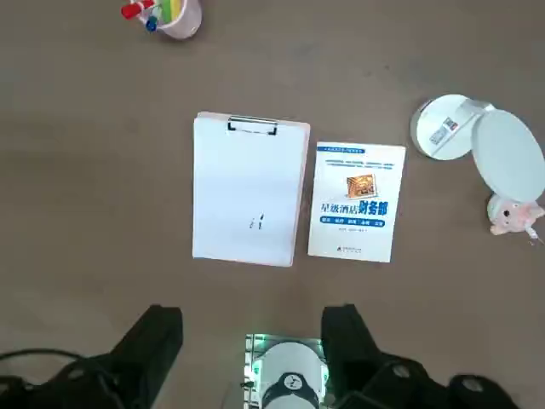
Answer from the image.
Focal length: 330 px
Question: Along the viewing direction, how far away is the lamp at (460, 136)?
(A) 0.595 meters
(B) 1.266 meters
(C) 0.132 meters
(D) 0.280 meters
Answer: (A) 0.595 meters

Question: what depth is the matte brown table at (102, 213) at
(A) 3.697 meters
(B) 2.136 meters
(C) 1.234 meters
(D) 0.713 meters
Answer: (D) 0.713 meters

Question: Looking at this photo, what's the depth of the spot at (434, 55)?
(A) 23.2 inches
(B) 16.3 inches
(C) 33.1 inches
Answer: (A) 23.2 inches

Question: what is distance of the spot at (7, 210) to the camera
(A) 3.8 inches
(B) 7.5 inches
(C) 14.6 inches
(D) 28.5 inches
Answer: (D) 28.5 inches

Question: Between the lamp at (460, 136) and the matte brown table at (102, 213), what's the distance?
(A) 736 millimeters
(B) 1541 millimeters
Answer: (A) 736 millimeters

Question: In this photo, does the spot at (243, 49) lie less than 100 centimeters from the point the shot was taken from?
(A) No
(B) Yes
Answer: (B) Yes

